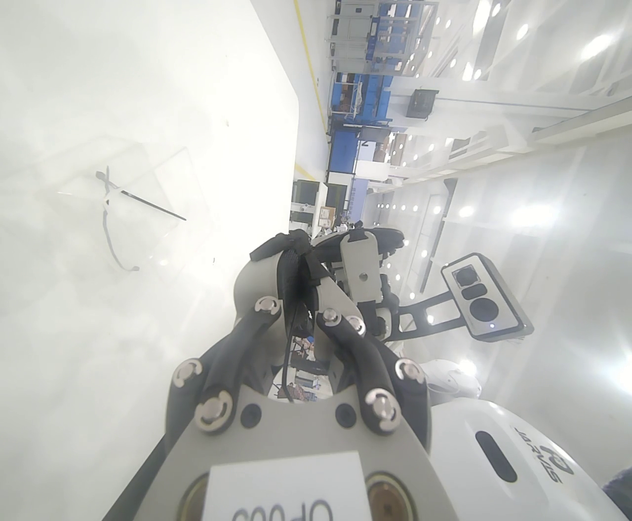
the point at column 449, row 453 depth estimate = 35 cm.
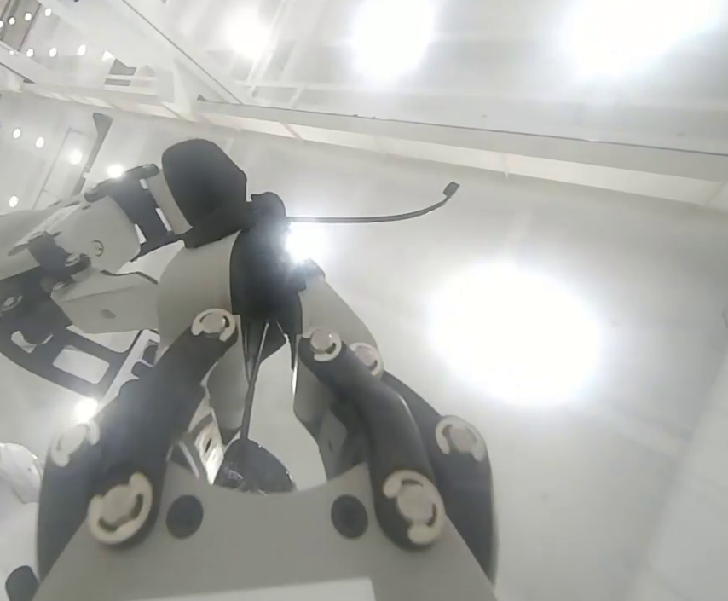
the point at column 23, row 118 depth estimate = 491 cm.
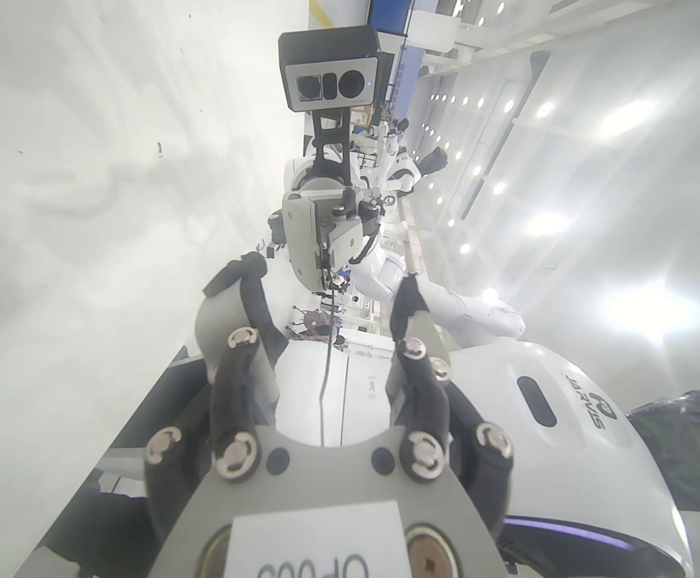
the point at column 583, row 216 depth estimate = 389 cm.
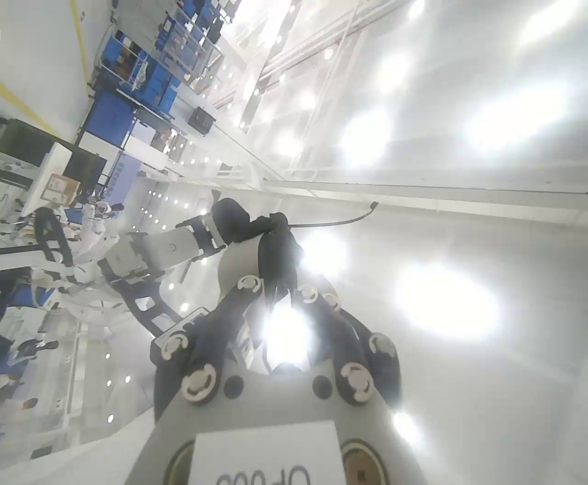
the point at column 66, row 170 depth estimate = 212 cm.
